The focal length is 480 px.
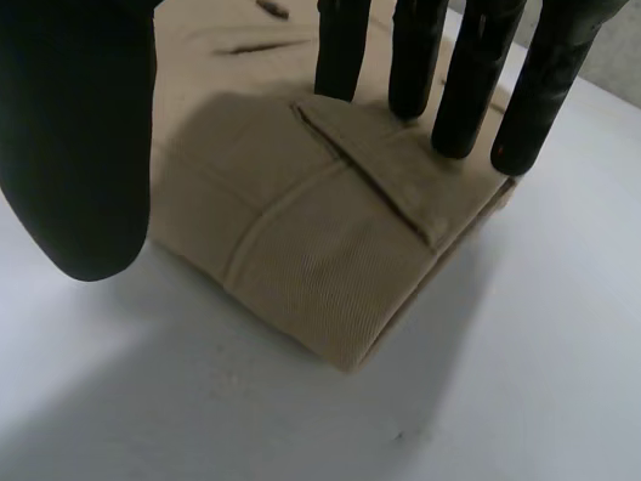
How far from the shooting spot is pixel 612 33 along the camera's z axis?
501mm

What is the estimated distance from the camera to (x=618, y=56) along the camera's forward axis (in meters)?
0.51

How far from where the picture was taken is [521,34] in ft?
1.79

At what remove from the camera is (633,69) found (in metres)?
0.51

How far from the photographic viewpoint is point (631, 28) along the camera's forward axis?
490 mm

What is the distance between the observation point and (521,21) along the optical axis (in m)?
0.54
